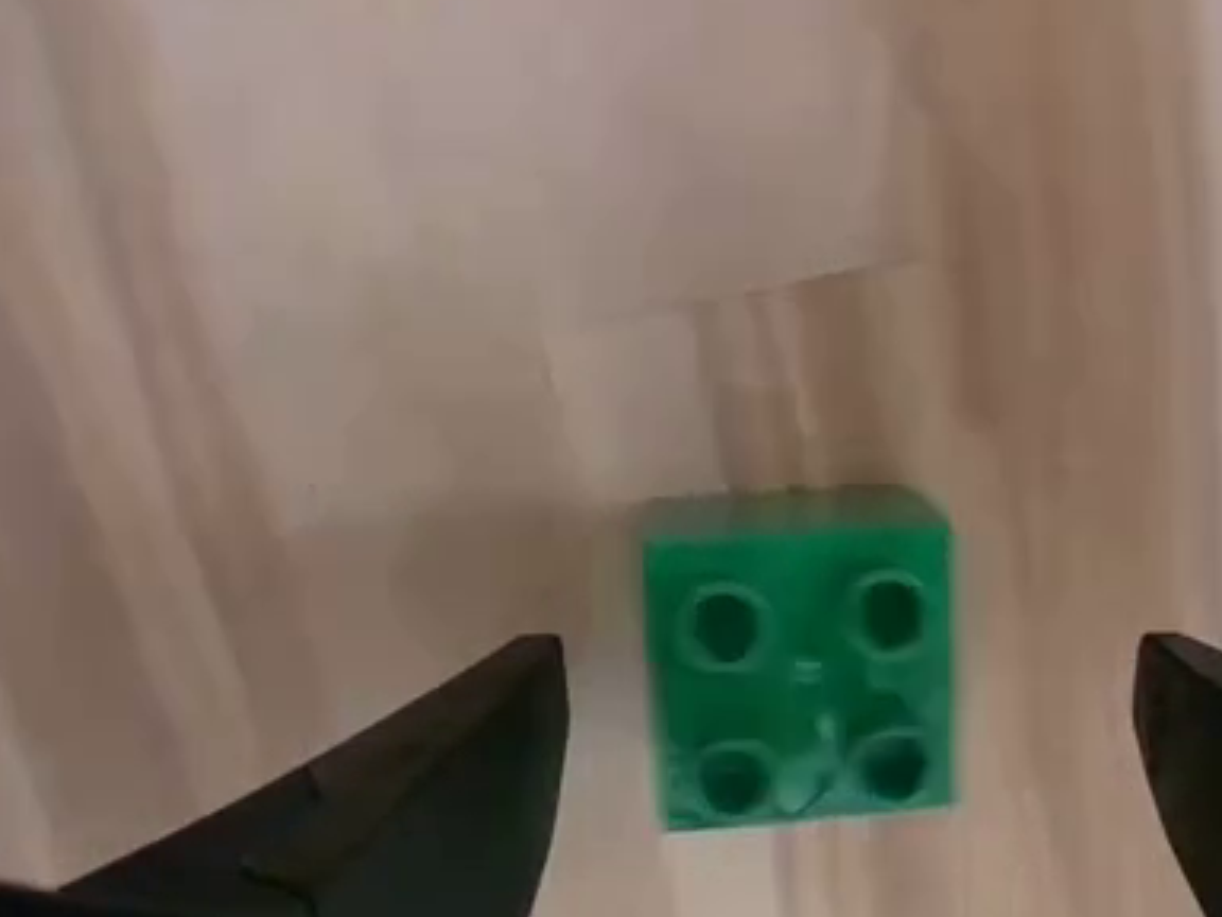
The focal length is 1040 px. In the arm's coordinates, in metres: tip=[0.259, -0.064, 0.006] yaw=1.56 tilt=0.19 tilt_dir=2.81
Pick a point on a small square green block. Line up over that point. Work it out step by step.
Small square green block: at (797, 577)
Going straight down, the gripper lands at: (863, 664)
Gap right in the image ≈ -0.007 m
Gap up in the image ≈ 0.010 m
Image right, in the arm's axes = (cos(yaw), sin(yaw)) = (cos(1.56), sin(1.56)) = (0.011, 1.000)
Image up, in the arm's axes = (-sin(yaw), cos(yaw)) = (-1.000, 0.011)
Move = gap right · image right + gap up · image up = -0.007 · (0.011, 1.000) + 0.010 · (-1.000, 0.011) = (-0.010, -0.007) m
Goal = tip + move = (0.259, -0.064) + (-0.010, -0.007) = (0.249, -0.071) m
Distance to move = √((-0.010)² + (-0.007)²) = 0.012 m
Lined up before moving (within 0.02 m)? 0.012 < 0.02, so yes
